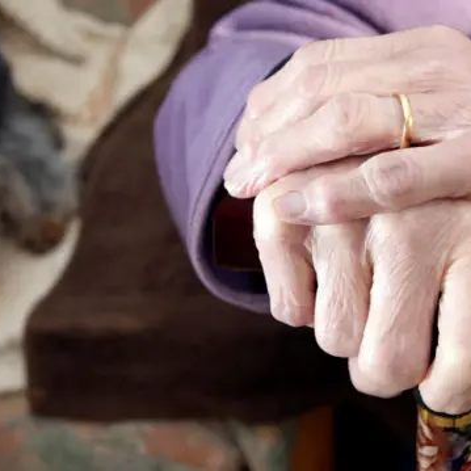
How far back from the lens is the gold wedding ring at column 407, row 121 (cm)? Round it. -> The depth is 51 cm.
